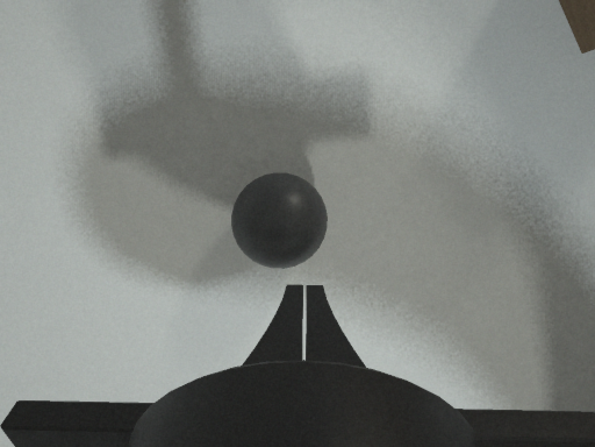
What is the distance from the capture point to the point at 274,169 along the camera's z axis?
0.18 metres

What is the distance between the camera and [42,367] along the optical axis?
7.12 inches

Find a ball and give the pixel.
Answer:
(279, 220)

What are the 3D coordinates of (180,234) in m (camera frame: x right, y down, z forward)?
(-0.055, 0.005, 0.181)

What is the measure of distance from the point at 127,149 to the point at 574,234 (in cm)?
23.0

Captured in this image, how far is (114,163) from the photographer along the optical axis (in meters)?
0.17

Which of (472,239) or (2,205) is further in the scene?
(472,239)

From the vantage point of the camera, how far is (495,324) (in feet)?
0.68

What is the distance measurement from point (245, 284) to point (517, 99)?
0.16m

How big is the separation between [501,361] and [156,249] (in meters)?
0.19

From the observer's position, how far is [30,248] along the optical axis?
0.570ft

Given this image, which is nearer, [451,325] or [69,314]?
[69,314]

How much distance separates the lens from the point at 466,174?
19.3 cm

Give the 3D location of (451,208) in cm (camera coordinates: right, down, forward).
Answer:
(7.8, -0.7, 19.5)

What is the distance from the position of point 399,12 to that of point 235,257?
13.9 centimetres

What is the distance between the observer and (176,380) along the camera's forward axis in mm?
189

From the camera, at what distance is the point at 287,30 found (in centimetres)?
17.5
